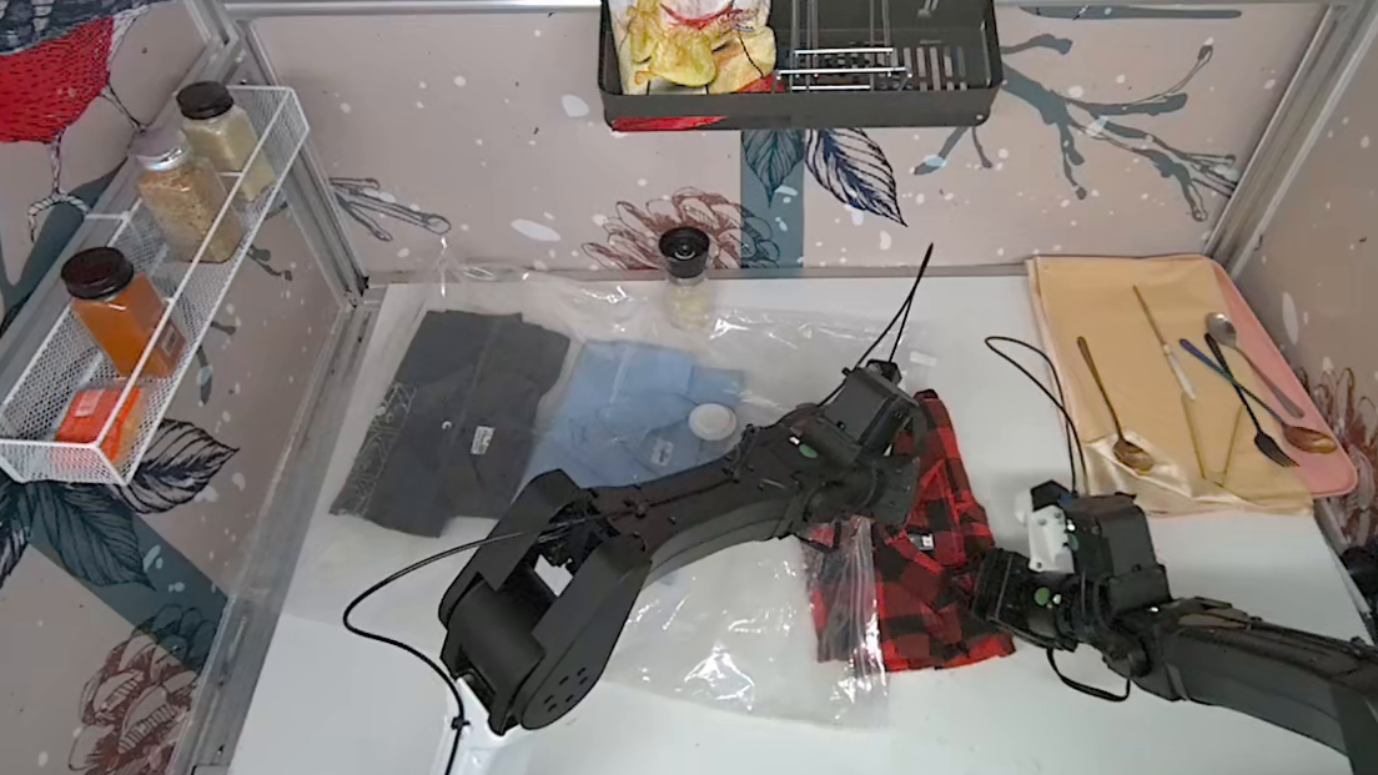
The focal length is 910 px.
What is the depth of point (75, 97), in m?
0.79
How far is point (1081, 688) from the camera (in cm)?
76.9
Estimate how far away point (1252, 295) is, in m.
1.19
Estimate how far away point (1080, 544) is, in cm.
75.6
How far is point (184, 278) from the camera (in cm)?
74.1
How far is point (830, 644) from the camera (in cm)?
87.6
